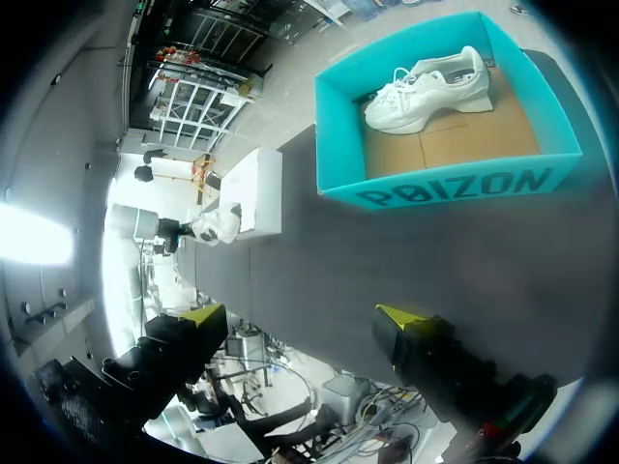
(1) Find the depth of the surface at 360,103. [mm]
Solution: About 426 millimetres
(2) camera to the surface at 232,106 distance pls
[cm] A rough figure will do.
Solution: About 333 centimetres
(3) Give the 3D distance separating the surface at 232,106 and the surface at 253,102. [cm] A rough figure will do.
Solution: About 76 centimetres
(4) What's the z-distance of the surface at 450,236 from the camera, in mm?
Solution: About 289 millimetres
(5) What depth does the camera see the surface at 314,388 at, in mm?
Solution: About 1496 millimetres
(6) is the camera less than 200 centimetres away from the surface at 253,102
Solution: Nope
